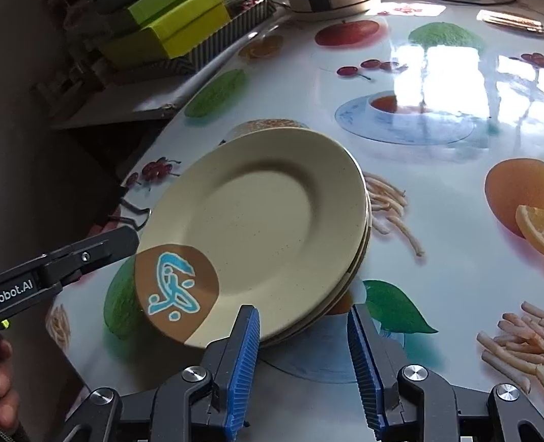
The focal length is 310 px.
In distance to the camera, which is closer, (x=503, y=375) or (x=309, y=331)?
(x=503, y=375)

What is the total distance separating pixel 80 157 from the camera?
886mm

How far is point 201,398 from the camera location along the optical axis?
0.238 feet

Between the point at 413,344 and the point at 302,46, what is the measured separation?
34.9 cm

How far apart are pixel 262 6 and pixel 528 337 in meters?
0.586

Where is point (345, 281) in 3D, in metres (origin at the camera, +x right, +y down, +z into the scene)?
(0.032, 0.026, 0.133)

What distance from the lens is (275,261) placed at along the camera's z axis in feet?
0.522

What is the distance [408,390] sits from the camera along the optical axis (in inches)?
2.62

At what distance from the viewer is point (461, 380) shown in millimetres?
110

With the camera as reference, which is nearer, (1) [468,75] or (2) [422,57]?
(1) [468,75]

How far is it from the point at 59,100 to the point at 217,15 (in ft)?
2.000

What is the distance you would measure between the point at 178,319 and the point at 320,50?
0.316 meters

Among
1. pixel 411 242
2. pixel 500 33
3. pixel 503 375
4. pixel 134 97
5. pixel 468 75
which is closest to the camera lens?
pixel 503 375

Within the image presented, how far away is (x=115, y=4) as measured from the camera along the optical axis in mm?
395

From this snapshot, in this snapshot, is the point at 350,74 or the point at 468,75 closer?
the point at 468,75

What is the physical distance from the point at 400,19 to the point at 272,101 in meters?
0.213

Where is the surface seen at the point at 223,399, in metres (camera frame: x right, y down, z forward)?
(-0.014, 0.046, 0.071)

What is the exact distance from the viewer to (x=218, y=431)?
0.062m

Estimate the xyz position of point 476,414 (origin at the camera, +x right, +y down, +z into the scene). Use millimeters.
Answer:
(50, 48, 54)

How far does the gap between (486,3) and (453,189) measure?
0.378m

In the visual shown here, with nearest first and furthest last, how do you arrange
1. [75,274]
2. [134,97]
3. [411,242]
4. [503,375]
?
[503,375]
[75,274]
[411,242]
[134,97]

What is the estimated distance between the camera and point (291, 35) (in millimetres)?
378

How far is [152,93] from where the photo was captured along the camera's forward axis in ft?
1.509
